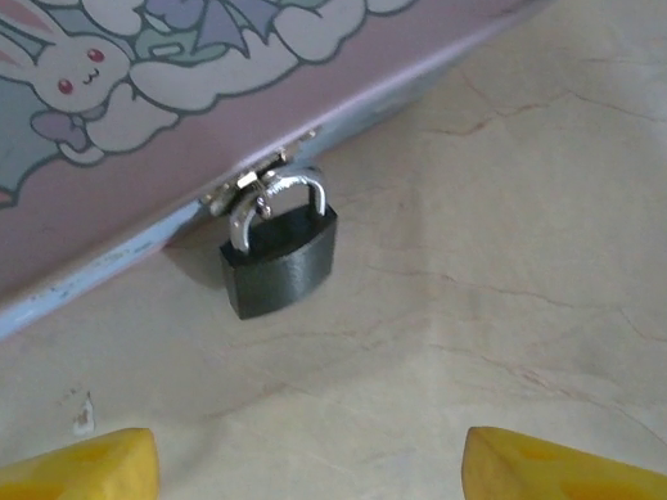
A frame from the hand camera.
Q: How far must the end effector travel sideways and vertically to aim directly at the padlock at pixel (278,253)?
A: Left: 0.01 m, up: 0.02 m
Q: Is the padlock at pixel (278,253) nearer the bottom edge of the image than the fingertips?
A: No
